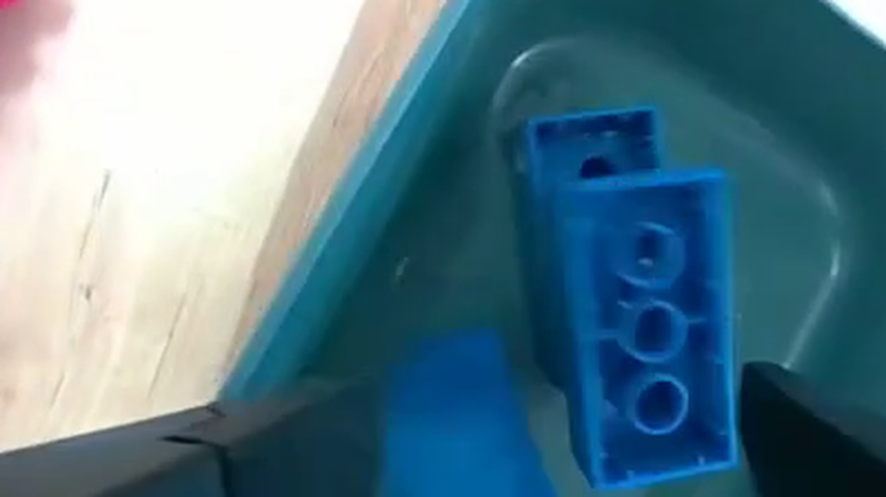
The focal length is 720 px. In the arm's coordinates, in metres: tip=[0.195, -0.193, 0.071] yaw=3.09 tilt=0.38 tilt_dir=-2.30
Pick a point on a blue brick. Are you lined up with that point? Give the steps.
Blue brick: at (645, 320)
Where the gripper would land: (473, 336)
Gap right in the image: about 0.029 m
Gap up in the image: about 0.007 m
Image right, in the arm's axes = (cos(yaw), sin(yaw)) = (cos(3.09), sin(3.09)) = (-0.999, 0.052)
Image up, in the arm's axes = (-sin(yaw), cos(yaw)) = (-0.052, -0.999)
Move = gap right * image right + gap up * image up = 0.029 * (-0.999, 0.052) + 0.007 * (-0.052, -0.999) = (-0.029, -0.005) m
Target = tip + move = (0.195, -0.193) + (-0.029, -0.005) = (0.166, -0.198) m
Length of the move = sqrt((-0.029)^2 + (-0.005)^2) = 0.029 m
Lined up (within 0.02 m)? 0.029 >= 0.02, so no
